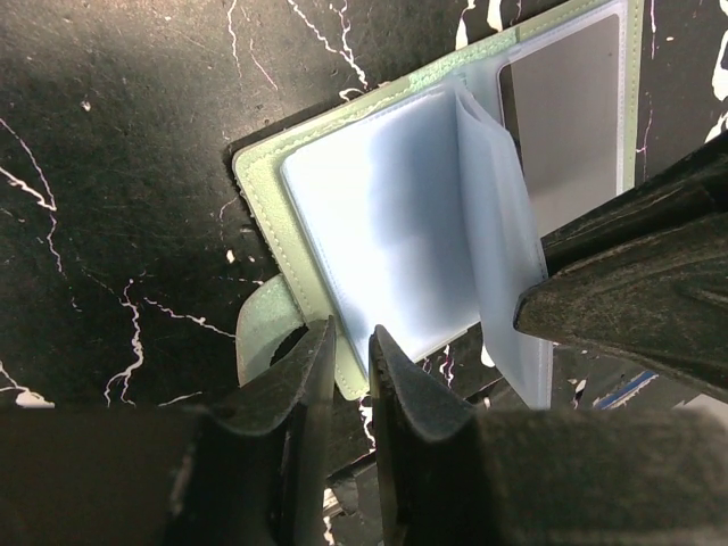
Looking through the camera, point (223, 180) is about 12.5 centimeters away.
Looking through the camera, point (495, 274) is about 14.5 centimeters away.
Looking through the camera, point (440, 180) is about 15.0 centimeters away.
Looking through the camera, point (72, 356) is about 12.5 centimeters away.
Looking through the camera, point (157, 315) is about 13.2 centimeters away.
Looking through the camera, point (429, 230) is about 15.6 centimeters away.
